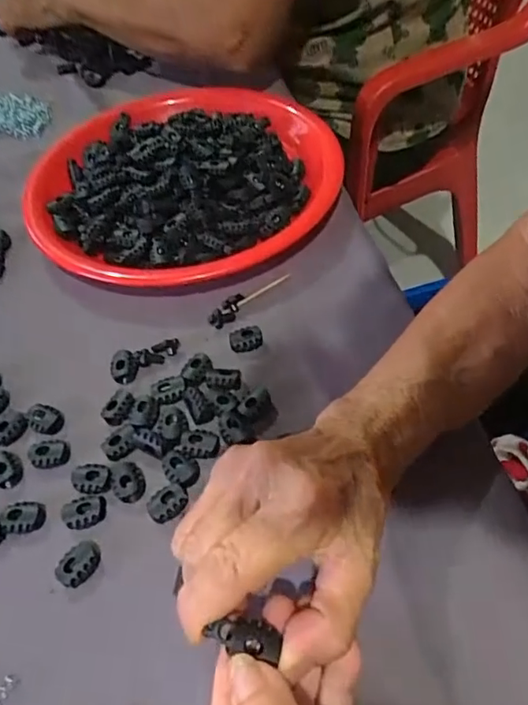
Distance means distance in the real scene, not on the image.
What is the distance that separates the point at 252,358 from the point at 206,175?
172 mm

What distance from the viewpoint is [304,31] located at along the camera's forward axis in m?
0.599

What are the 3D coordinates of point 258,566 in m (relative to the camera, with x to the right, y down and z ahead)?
(-0.002, 0.080, 0.209)

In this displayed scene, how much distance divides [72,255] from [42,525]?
19.7 centimetres

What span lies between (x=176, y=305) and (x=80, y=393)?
0.299ft

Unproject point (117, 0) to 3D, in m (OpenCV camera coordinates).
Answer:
(-0.145, -0.346, 0.550)

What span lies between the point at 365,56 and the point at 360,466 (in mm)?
524

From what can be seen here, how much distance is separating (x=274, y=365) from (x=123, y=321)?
0.378ft

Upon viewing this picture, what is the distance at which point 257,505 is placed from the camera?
0.221 metres

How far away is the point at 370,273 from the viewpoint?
405mm

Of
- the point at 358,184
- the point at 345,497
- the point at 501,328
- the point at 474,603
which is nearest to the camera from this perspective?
the point at 345,497

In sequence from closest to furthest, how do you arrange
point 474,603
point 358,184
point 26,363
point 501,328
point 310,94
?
1. point 474,603
2. point 501,328
3. point 26,363
4. point 310,94
5. point 358,184

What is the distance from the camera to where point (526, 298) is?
317 mm

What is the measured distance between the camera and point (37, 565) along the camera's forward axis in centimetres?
29.6

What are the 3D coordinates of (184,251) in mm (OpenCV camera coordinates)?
(-58, -74, 411)

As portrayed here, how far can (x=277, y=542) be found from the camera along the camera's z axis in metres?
0.209

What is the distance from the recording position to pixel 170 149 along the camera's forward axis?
45.7cm

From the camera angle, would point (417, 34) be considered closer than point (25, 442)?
No

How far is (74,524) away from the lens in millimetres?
301

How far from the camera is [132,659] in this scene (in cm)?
26.1

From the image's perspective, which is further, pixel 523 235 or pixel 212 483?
pixel 523 235

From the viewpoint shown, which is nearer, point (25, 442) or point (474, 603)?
point (474, 603)

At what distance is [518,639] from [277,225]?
298mm
